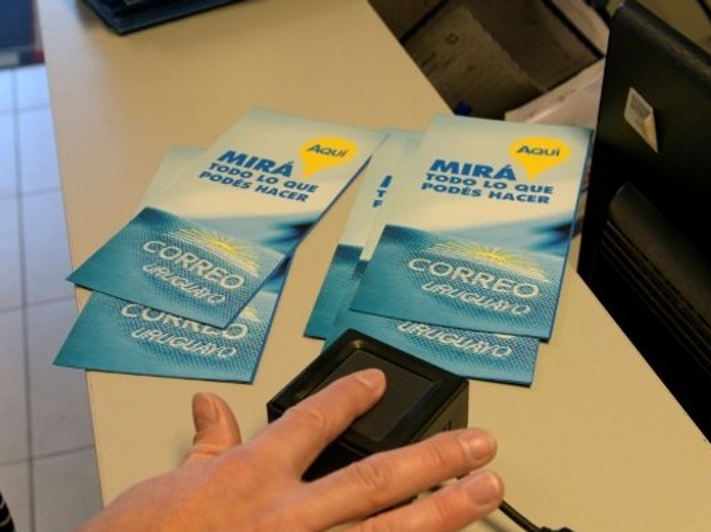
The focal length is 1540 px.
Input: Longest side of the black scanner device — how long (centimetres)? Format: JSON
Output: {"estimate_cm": 10.1}
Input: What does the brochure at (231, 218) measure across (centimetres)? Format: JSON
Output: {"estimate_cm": 8.5}
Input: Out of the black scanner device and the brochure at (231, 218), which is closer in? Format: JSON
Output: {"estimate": "black scanner device"}
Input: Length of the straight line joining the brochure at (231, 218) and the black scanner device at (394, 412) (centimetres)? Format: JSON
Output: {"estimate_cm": 23.1}
